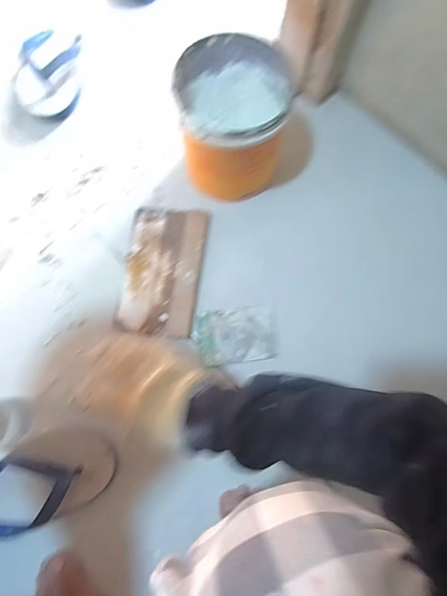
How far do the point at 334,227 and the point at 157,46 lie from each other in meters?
0.43

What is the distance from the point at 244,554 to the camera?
0.516 feet

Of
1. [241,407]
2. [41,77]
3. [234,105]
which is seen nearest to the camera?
[241,407]

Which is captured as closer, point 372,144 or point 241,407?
point 241,407

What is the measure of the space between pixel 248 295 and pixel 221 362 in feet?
0.41

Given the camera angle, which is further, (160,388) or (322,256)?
(322,256)

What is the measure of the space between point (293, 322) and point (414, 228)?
0.25 m

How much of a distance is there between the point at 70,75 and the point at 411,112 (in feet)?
1.84

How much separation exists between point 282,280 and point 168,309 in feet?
0.64

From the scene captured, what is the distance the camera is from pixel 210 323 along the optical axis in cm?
51.8

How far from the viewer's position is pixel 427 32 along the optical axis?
0.48 m

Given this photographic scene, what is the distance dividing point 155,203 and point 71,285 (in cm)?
18.6

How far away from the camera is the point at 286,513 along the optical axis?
6.82 inches

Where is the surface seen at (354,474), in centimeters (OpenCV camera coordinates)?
(10.3, 13.8, 27.5)

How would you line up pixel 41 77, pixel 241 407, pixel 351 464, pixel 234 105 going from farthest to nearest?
pixel 41 77 → pixel 234 105 → pixel 241 407 → pixel 351 464

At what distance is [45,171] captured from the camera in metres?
0.58

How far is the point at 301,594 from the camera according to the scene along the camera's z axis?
0.451 feet

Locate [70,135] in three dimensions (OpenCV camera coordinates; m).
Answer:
(-0.259, -0.274, 0.593)

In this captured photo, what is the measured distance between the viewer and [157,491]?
1.491ft

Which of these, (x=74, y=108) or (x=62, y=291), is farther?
(x=74, y=108)

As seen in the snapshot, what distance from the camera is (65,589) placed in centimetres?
43.4

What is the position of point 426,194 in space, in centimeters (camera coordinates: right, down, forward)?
(32.8, -16.9, 57.0)

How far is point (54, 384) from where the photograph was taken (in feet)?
1.65
